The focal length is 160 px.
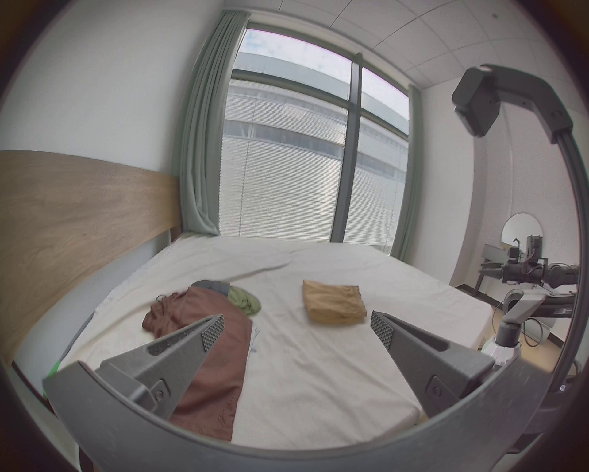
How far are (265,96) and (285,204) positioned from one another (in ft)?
3.674

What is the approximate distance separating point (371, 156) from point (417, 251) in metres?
1.379

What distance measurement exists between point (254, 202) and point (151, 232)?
34.93 inches

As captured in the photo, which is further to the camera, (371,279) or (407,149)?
(407,149)

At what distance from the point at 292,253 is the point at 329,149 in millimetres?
1220

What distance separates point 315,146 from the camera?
5.004 ft

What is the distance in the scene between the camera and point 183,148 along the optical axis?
98.1cm

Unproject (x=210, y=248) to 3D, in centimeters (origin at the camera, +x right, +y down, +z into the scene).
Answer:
(-56.0, 7.8, 98.8)

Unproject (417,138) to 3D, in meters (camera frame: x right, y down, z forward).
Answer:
(1.704, -1.349, 1.637)

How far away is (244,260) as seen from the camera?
2.950 ft

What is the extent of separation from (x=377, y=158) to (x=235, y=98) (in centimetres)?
171.8

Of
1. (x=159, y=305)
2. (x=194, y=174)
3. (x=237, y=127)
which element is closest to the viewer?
(x=159, y=305)

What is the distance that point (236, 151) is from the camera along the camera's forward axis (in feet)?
4.188

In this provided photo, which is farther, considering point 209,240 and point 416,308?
point 209,240

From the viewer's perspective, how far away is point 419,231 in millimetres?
1800

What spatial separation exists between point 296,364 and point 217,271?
554 mm

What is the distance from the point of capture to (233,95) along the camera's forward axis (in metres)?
1.146

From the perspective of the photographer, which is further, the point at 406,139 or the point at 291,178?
the point at 406,139

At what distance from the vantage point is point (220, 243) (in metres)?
1.110

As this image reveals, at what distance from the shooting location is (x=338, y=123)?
1538 mm

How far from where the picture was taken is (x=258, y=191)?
1.424 metres

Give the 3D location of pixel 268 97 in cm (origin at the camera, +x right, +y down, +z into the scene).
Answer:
(-25.6, -137.2, 125.6)

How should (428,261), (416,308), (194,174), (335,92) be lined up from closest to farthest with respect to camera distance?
(416,308), (194,174), (335,92), (428,261)
